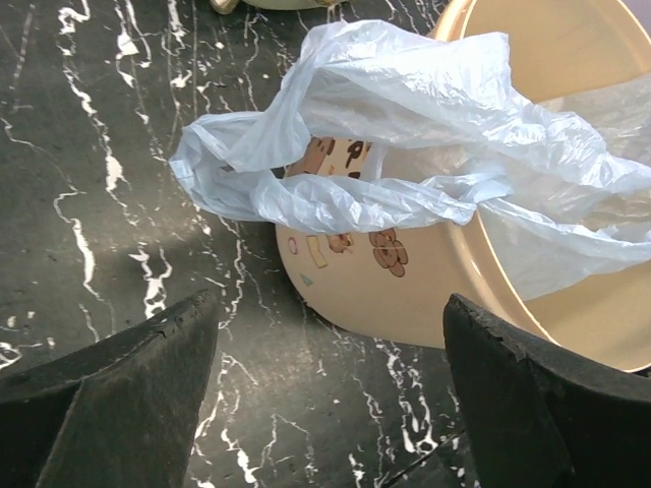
### To centre the trash bag at <593, 173> in a zoomed-in view, which direction should the view window pan, left or right?
1. left 2. right
2. right

### Compared with the spot now at the image centre, does the trash bag at <593, 173> slip out of the picture later or earlier when the camera turns left?
1. later 2. earlier
2. earlier

